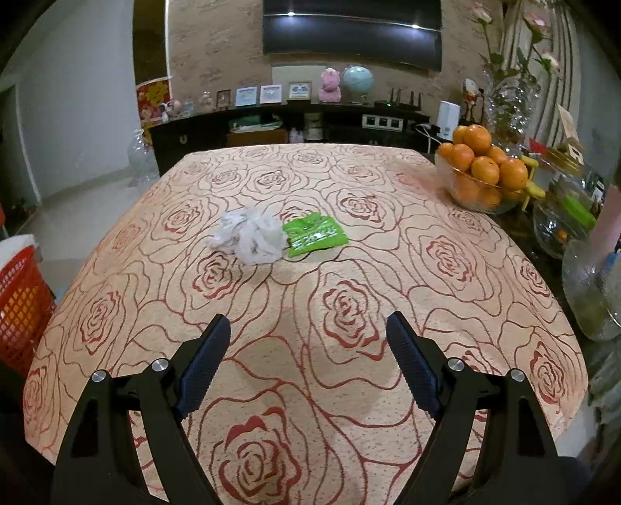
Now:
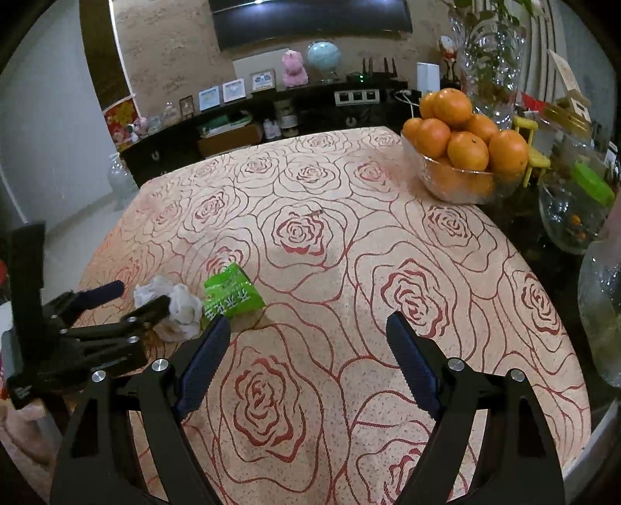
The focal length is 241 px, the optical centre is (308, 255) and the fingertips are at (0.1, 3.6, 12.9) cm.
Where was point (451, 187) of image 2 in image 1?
[470, 196]
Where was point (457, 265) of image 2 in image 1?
[474, 245]
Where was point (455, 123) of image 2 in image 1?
[478, 150]
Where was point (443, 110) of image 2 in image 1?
[471, 139]
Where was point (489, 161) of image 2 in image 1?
[499, 178]
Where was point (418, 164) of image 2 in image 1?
[445, 177]
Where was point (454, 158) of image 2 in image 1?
[475, 172]
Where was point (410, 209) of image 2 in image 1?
[438, 207]
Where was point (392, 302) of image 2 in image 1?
[434, 256]
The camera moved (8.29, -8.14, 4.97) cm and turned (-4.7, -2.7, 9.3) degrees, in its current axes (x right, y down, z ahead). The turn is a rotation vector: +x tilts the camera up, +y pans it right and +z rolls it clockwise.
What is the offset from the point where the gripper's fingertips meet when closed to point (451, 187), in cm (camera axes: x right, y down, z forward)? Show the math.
Same point in image 1: (470, 196)
Lens distortion: too large to triangulate
Depth by eye ≈ 23.6 cm
Right of the camera ≈ 16.7 cm
Down from the camera ≈ -7.9 cm
From the fingertips = (right, down, depth) - fingertips = (16.7, -7.9, 23.6) - (0.1, 3.6, 12.9) = (16.6, -11.5, 10.7) cm
Between the fingers? no
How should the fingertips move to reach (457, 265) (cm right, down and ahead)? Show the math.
Same point in image 1: (474, 245)
Lens distortion: too large to triangulate
Depth by eye ≈ 20.2 cm
Right of the camera ≈ 14.5 cm
Down from the camera ≈ 0.9 cm
From the fingertips = (right, down, depth) - fingertips = (14.5, 0.9, 20.2) - (0.1, 3.6, 12.9) = (14.4, -2.7, 7.3) cm
Between the fingers? no
